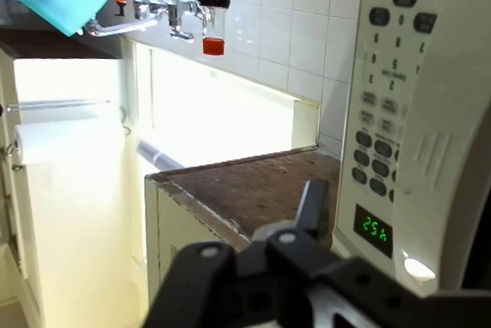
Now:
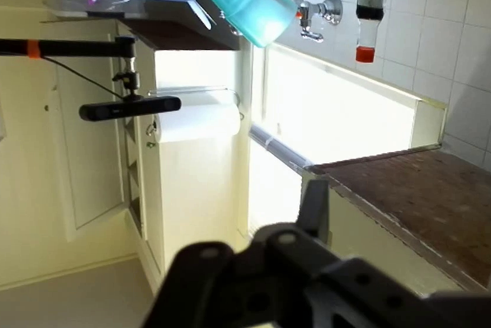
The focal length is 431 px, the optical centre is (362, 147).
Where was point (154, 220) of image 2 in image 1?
[30, 254]
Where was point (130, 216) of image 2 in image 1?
[9, 252]
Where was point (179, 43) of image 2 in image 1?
[47, 52]
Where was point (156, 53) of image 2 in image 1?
[15, 62]
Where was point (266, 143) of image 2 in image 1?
[154, 159]
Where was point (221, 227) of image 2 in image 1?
[115, 255]
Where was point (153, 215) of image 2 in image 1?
[29, 248]
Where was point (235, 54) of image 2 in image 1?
[118, 63]
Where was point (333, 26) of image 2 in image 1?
[209, 27]
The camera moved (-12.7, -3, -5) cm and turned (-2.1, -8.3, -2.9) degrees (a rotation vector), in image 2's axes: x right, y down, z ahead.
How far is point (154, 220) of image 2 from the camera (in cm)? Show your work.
In image 1: (30, 254)
Lens distortion: small
With the camera's turn undone = (30, 254) rotated by (2.1, 8.3, 2.9) degrees = (118, 215)
Parallax in x = 118 - 154 = -36 px
Pixels from centre = 118 - 362 = -244 px
Depth = (focal length · move right - pixels from centre · move ahead) / parallax = (431 · (-12.7) - (-244) · (-5)) / (-36) = (-5473.7 - 1220) / (-36) = -6693.7 / (-36) = 185.9 cm
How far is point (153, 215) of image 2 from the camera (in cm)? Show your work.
In image 1: (29, 248)
Lens distortion: small
With the camera's turn undone = (29, 248) rotated by (2.1, 8.3, 2.9) degrees = (117, 209)
Parallax in x = 117 - 153 = -36 px
Pixels from centre = 117 - 362 = -245 px
Depth = (focal length · move right - pixels from centre · move ahead) / parallax = (431 · (-12.7) - (-245) · (-5)) / (-36) = (-5473.7 - 1225) / (-36) = -6698.7 / (-36) = 186.1 cm
